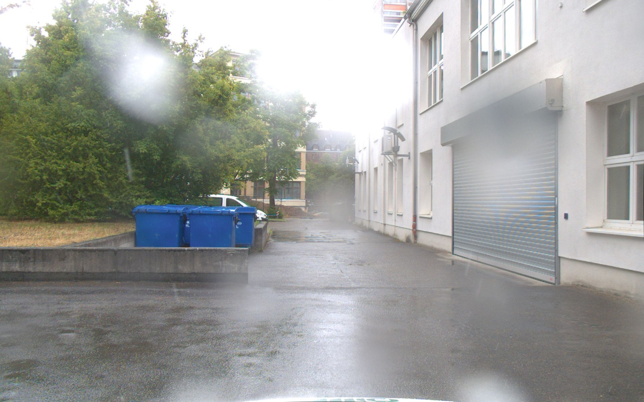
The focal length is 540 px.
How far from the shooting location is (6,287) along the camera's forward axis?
340 inches

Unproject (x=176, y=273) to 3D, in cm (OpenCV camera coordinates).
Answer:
(-252, 121, 908)

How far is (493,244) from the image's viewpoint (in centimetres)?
1367

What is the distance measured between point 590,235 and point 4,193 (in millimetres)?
16482

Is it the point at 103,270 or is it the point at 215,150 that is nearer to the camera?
the point at 103,270

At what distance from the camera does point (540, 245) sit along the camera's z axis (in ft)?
36.9

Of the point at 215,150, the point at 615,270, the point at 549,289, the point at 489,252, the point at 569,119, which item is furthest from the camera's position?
the point at 215,150

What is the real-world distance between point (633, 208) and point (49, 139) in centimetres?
1571

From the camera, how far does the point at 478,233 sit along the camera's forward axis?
1472cm

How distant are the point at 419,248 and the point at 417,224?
246 centimetres

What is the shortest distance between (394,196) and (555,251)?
14.1m

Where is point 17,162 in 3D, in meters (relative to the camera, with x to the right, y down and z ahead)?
(-9.26, -1.01, 16.22)

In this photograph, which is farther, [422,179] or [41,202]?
[422,179]

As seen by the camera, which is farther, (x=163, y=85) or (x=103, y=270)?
(x=163, y=85)

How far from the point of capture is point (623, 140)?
33.4 ft

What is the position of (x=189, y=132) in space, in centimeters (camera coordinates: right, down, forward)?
(-455, -204, 1783)

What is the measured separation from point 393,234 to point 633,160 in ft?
53.5

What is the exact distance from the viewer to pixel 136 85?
55.3ft

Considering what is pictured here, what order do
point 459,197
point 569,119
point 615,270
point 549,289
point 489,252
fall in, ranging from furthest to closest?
point 459,197 → point 489,252 → point 569,119 → point 549,289 → point 615,270

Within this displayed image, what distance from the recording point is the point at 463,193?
15.8m

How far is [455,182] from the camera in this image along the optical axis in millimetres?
16578

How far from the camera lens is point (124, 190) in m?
17.3

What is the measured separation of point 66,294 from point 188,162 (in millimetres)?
9631
